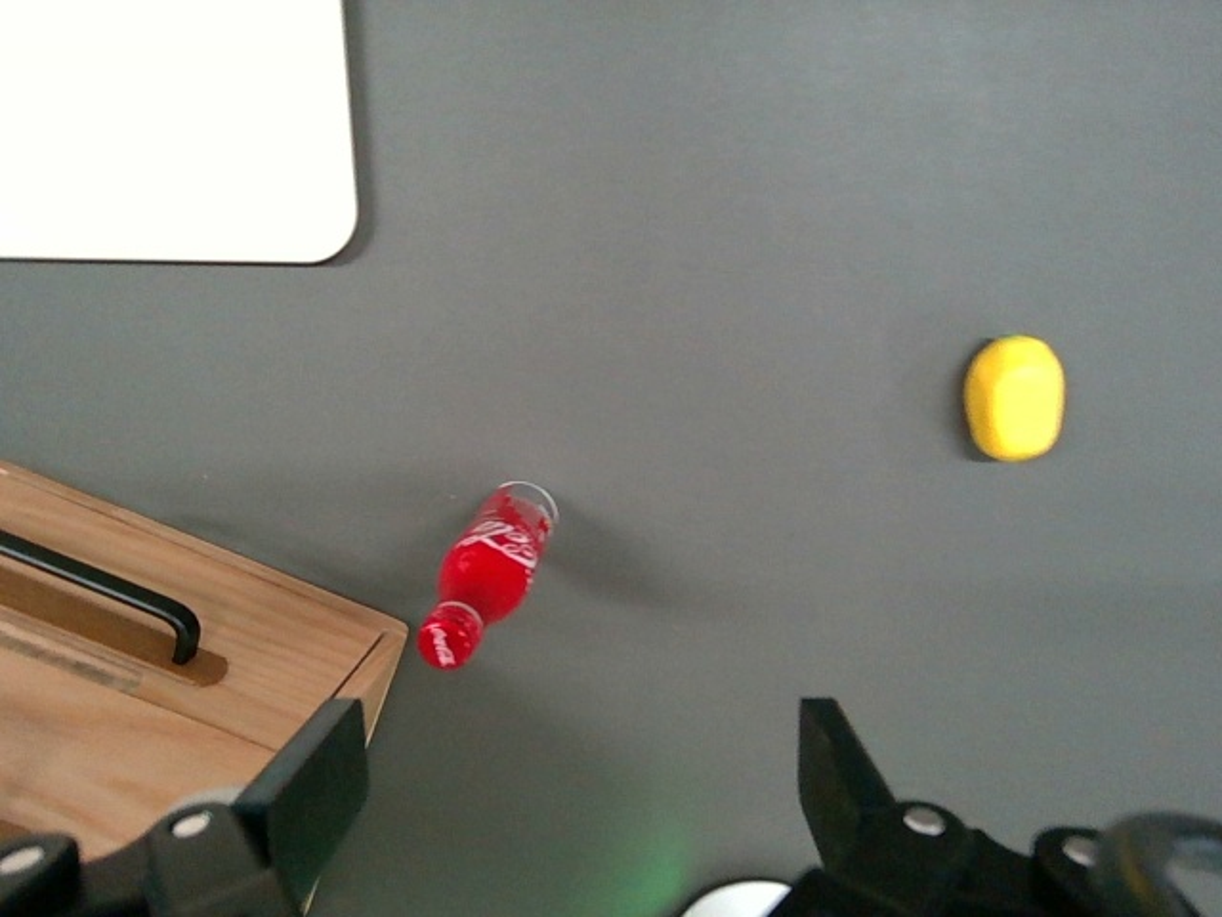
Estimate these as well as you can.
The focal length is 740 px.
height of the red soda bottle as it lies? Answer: About 18 cm
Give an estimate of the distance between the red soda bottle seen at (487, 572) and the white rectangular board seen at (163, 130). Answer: About 36 cm
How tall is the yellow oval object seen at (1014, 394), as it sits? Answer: About 4 cm
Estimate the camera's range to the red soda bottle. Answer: About 42 cm
